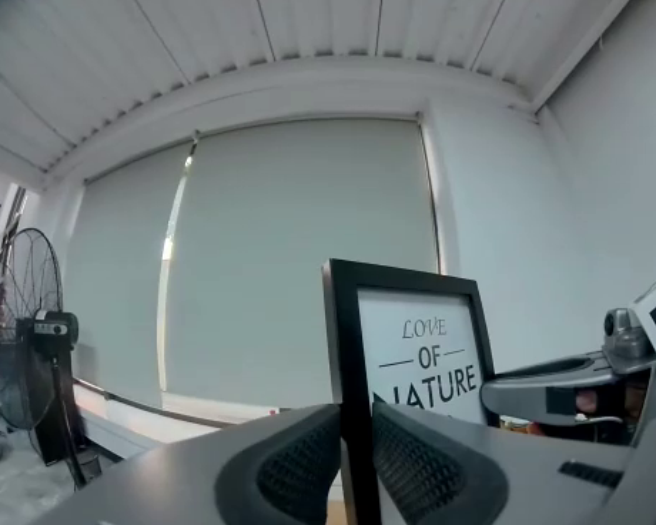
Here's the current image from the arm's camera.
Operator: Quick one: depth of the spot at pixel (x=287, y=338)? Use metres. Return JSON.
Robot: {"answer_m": 1.34}
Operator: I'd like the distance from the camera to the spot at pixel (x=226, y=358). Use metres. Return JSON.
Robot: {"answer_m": 1.35}
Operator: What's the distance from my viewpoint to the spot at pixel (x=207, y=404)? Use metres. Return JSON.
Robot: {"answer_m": 1.33}
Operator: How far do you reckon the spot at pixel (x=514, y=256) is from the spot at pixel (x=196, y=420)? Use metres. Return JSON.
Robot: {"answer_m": 2.68}
